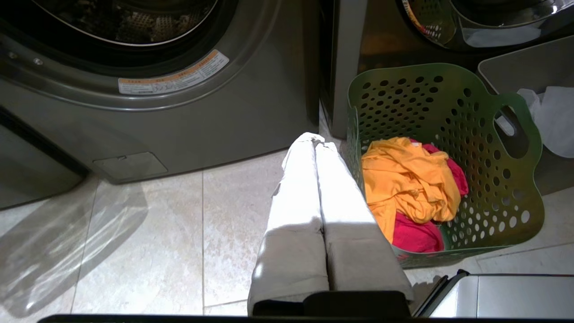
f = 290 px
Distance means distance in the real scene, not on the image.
the spot at pixel <423, 141> to the spot at pixel <495, 167> dist	0.25 metres
range to the spot at pixel <550, 68>	0.70 metres
the spot at pixel <550, 68> to the spot at pixel <99, 256> straight line	1.25 metres
distance between the spot at pixel <190, 303> and the spot at pixel <137, 220>	0.29 metres
camera depth of the spot at pixel <423, 141>	0.78 metres
camera-to-spot at pixel <190, 303> distance	0.71 metres
